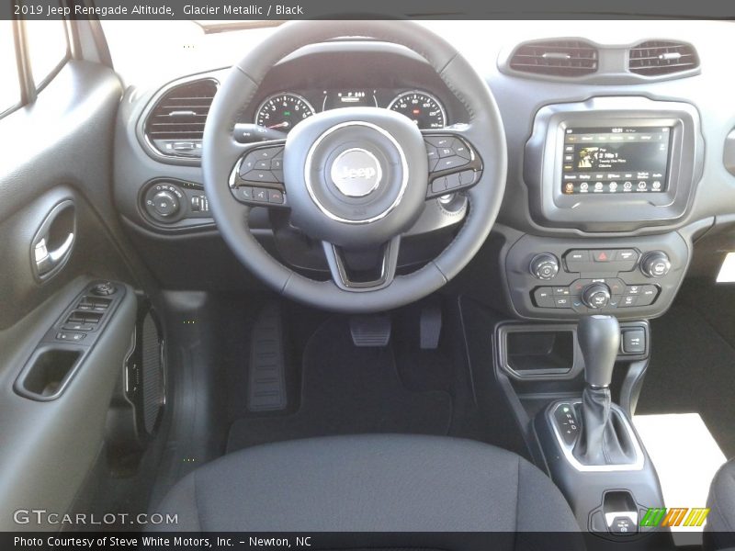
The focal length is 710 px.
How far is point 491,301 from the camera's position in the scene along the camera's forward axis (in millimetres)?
1757

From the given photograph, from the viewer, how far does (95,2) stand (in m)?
1.60

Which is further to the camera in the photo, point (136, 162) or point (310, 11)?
point (136, 162)

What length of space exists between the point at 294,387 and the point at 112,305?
78 centimetres

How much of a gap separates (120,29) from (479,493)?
1.28 meters

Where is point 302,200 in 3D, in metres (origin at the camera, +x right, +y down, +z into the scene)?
(-0.11, -0.13, 1.19)

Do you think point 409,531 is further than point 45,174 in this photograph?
No

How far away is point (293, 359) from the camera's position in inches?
85.7

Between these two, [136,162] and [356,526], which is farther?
[136,162]

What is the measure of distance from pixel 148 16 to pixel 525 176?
853 millimetres

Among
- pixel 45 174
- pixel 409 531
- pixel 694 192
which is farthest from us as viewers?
pixel 694 192

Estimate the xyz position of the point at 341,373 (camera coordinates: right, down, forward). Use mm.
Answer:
(-81, 302, 2189)

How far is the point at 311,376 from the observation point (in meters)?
2.18

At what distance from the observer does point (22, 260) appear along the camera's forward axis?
3.98ft

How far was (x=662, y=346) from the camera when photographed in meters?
2.26

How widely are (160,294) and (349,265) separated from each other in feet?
2.24

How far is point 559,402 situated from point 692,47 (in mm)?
818

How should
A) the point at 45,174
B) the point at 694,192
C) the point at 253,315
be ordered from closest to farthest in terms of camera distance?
the point at 45,174, the point at 694,192, the point at 253,315

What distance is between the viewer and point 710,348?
2.23 metres

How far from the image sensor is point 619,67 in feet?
4.79

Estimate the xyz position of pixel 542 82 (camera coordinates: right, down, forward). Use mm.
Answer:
(364, -403, 1476)

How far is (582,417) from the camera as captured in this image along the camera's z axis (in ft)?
4.95

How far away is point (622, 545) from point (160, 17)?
140 cm
